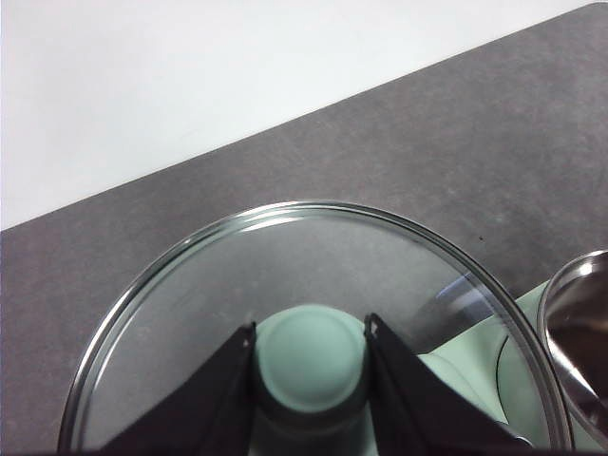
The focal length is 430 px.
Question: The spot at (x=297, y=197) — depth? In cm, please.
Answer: Around 52.9 cm.

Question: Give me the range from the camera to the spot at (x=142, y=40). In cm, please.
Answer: Around 42.6 cm.

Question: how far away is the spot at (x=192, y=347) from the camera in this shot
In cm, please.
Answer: Around 15.3 cm.

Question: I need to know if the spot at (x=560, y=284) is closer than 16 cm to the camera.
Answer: No.

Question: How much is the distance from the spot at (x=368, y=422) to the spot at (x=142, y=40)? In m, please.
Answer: Around 0.434 m.

